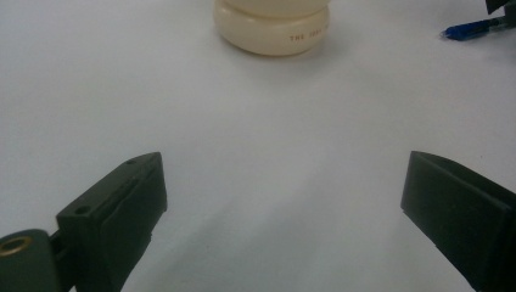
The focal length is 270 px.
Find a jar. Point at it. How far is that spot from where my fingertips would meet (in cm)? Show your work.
Where the fingertips would meet: pixel (280, 163), depth ~ 11.4 cm
Jar: pixel (271, 28), depth ~ 19.9 cm
Forward = object depth - fingertip depth = 19.9 - 11.4 = 8.5 cm
Right of the fingertips ~ 0.1 cm
Down from the fingertips ~ -9.6 cm
Straight-line distance = sqrt(forward**2 + right**2 + down**2) = sqrt(8.5**2 + 0.1**2 + (-9.6)**2) = 12.8 cm
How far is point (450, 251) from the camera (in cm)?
7.3
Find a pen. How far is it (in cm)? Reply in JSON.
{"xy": [472, 29], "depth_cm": 26.7}
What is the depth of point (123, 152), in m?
0.153
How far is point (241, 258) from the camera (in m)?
0.121
